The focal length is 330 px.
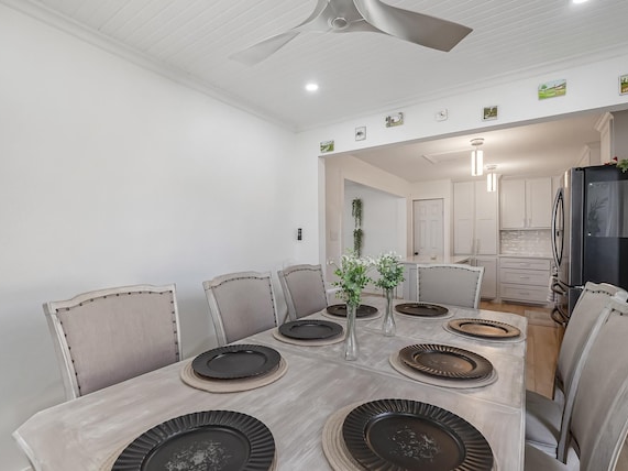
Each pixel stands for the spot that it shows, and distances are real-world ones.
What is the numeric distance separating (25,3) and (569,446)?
315cm

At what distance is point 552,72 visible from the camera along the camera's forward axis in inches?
94.2

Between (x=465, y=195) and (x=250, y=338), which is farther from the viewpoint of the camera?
(x=465, y=195)

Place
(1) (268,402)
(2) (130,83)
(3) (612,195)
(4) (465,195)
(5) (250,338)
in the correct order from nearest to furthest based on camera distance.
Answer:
1. (1) (268,402)
2. (5) (250,338)
3. (2) (130,83)
4. (3) (612,195)
5. (4) (465,195)

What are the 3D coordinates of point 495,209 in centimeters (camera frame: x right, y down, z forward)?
(344, -49, 641)

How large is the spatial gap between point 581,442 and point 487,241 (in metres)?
6.00

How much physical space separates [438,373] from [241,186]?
2.24 metres

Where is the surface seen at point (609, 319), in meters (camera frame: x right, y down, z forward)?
(1.04, 0.30, 1.21)

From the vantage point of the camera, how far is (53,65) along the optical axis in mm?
1719

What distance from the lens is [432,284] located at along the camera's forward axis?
2.60 m

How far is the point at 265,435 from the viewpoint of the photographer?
79 centimetres

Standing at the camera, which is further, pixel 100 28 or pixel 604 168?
pixel 604 168

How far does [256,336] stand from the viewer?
1.63 m

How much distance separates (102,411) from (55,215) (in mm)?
1275

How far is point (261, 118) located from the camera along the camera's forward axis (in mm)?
3123

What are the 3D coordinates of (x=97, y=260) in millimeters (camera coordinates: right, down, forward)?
(-1282, 146, 1886)

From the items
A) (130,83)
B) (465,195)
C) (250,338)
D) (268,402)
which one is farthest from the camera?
(465,195)

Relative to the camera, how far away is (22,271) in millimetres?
1590

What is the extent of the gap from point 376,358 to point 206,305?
1627 mm

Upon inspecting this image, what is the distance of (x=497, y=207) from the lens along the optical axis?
6409 millimetres

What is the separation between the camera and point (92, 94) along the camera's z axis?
6.18 ft

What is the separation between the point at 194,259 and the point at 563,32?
2772 mm

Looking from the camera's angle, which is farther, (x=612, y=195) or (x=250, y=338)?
(x=612, y=195)
